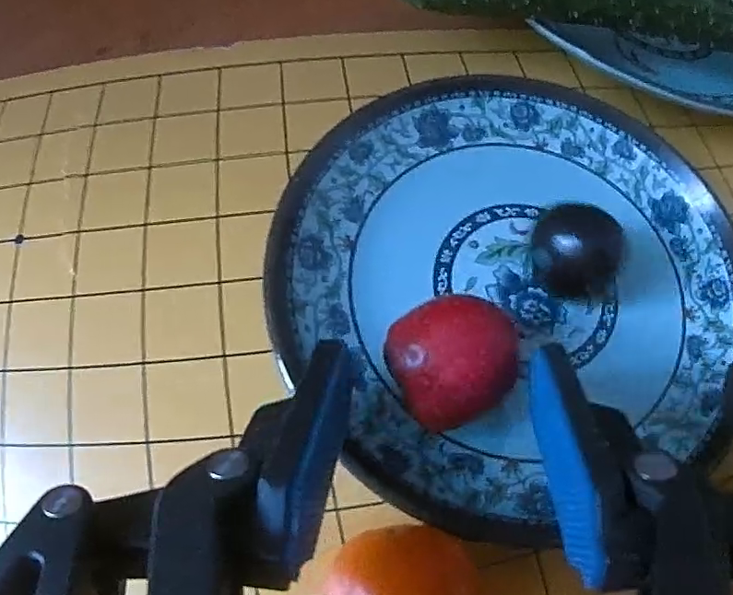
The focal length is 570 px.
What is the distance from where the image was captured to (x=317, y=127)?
18.9cm

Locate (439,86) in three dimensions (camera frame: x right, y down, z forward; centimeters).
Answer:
(2.4, -7.0, 17.8)

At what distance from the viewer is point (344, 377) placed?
117 mm

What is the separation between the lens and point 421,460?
0.137 metres

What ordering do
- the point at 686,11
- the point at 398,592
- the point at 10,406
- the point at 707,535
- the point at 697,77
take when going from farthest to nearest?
1. the point at 697,77
2. the point at 686,11
3. the point at 10,406
4. the point at 398,592
5. the point at 707,535

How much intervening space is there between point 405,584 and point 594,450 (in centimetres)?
4.8

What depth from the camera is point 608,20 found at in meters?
0.174

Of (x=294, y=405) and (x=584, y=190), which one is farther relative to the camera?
(x=584, y=190)

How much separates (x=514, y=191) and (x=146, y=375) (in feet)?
0.414

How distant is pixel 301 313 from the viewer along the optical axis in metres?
0.148

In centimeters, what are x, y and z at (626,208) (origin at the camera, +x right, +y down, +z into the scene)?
(8.7, -2.8, 17.5)

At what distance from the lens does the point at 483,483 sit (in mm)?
135

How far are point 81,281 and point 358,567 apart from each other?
116 millimetres

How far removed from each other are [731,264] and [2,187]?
25.3 cm

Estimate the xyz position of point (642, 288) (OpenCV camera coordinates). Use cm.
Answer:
(8.6, -0.1, 16.3)

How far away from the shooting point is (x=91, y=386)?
0.483ft

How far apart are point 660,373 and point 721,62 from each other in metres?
0.165

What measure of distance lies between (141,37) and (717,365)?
0.250 meters

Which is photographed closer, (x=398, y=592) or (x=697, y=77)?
(x=398, y=592)

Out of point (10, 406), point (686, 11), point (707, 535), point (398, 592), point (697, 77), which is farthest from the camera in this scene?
point (697, 77)

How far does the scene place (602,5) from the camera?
168 mm

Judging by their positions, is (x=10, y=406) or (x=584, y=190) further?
(x=584, y=190)

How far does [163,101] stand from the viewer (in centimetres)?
19.1
